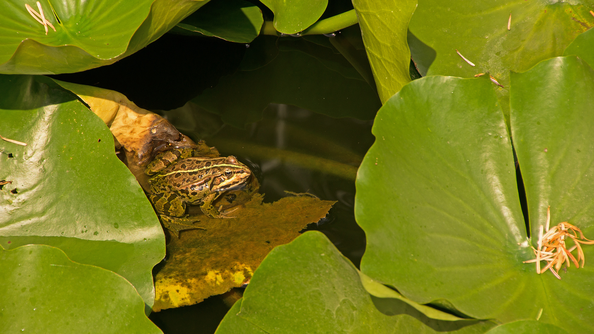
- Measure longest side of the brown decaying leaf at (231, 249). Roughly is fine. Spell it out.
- Four inches.
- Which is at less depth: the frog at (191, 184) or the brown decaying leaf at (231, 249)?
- The brown decaying leaf.
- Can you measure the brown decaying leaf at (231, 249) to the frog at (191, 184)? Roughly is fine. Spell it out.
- Three inches.
